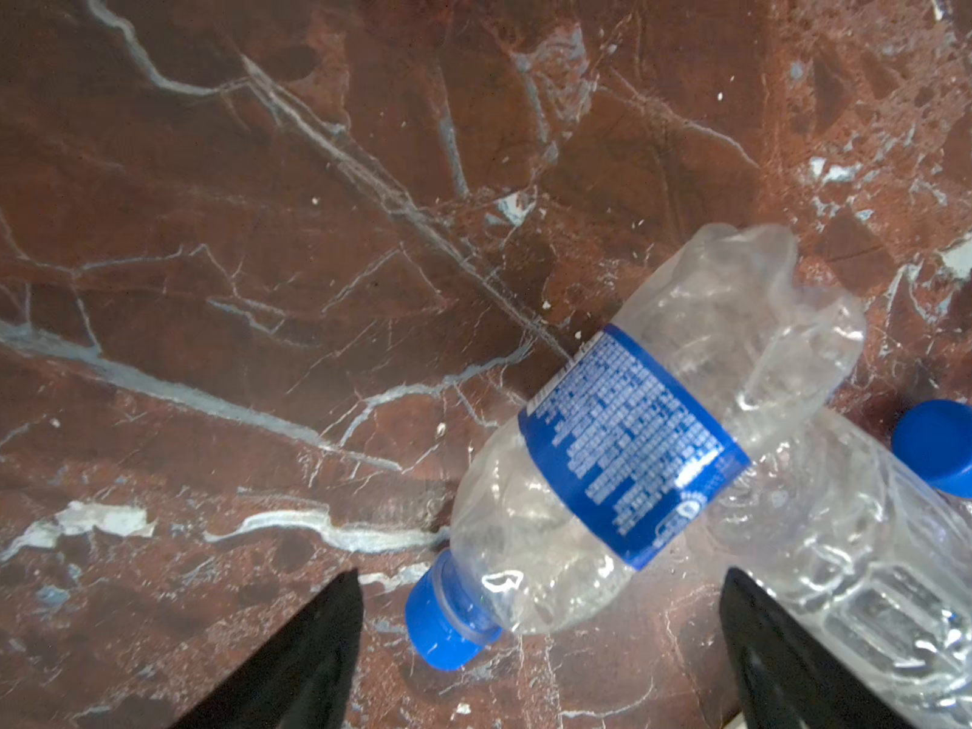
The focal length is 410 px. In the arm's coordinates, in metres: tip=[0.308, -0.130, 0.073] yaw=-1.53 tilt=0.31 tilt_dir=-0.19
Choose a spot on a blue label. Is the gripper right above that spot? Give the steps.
Blue label: pixel (630, 449)
Spot straight below the gripper: (533, 558)
Offset right in the picture: about 0.024 m
Offset up in the picture: about 0.029 m
Picture right, in the arm's axes = (cos(yaw), sin(yaw)) = (cos(-1.53), sin(-1.53)) = (0.041, -0.999)
Picture up, in the arm's axes = (-sin(yaw), cos(yaw)) = (0.999, 0.041)
Move = offset right * picture right + offset up * picture up = 0.024 * (0.041, -0.999) + 0.029 * (0.999, 0.041) = (0.030, -0.023) m
Goal = tip + move = (0.308, -0.130) + (0.030, -0.023) = (0.338, -0.153) m
Distance to move = sqrt(0.030^2 + (-0.023)^2) = 0.038 m
Lined up (within 0.02 m)? 0.038 >= 0.02, so no
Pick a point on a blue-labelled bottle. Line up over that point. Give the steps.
Blue-labelled bottle: pixel (727, 350)
Spot straight below the gripper: (533, 558)
Offset right in the picture: about 0.047 m
Offset up in the picture: about 0.052 m
Picture right, in the arm's axes = (cos(yaw), sin(yaw)) = (cos(-1.53), sin(-1.53)) = (0.041, -0.999)
Picture up, in the arm's axes = (-sin(yaw), cos(yaw)) = (0.999, 0.041)
Move = offset right * picture right + offset up * picture up = 0.047 * (0.041, -0.999) + 0.052 * (0.999, 0.041) = (0.054, -0.045) m
Goal = tip + move = (0.308, -0.130) + (0.054, -0.045) = (0.362, -0.175) m
Distance to move = sqrt(0.054^2 + (-0.045)^2) = 0.070 m
Lined up already (within 0.02 m)? 0.070 >= 0.02, so no
